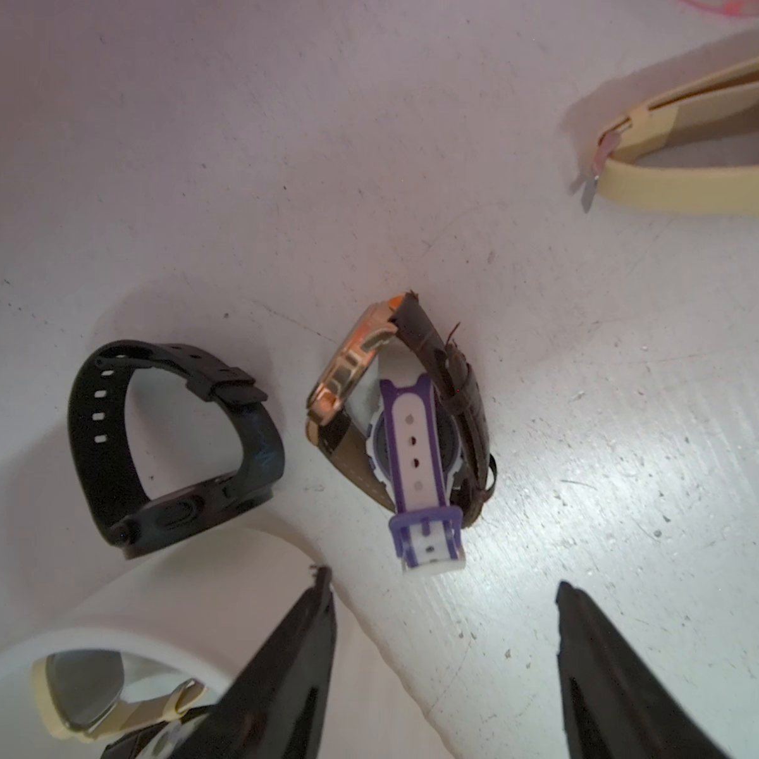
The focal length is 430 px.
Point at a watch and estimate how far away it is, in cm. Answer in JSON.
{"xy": [141, 523], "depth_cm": 12.4}
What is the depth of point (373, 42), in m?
0.126
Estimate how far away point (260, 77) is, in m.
0.130
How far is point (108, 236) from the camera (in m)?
0.145
